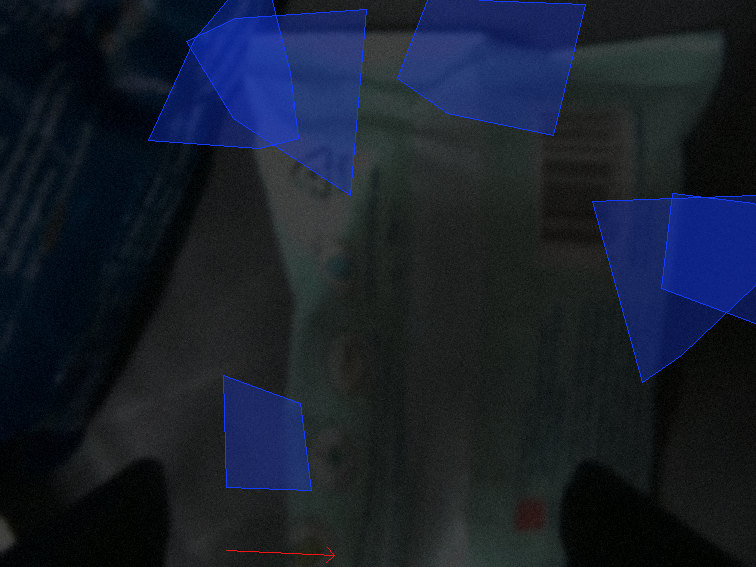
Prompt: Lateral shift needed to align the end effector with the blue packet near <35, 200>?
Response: left 6.0 cm

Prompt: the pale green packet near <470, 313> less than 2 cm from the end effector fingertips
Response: no

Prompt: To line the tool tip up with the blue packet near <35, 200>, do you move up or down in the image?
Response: up

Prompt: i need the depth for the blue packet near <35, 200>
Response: about 11.4 cm

